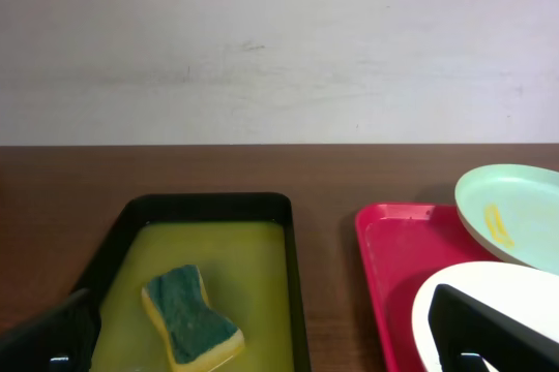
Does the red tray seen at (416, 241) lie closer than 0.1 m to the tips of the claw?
No.

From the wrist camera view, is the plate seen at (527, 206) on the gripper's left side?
No.

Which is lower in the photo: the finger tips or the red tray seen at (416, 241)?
The finger tips.

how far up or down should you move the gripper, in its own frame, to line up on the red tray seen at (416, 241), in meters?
down: 0.148

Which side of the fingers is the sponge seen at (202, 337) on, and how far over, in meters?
left: 0.047

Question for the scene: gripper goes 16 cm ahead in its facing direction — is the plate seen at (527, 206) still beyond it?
Yes.

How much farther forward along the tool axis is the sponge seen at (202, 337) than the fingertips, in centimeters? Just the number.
10.2

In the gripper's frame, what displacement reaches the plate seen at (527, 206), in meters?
right: 0.314, down: 0.125 and forward: 0.280

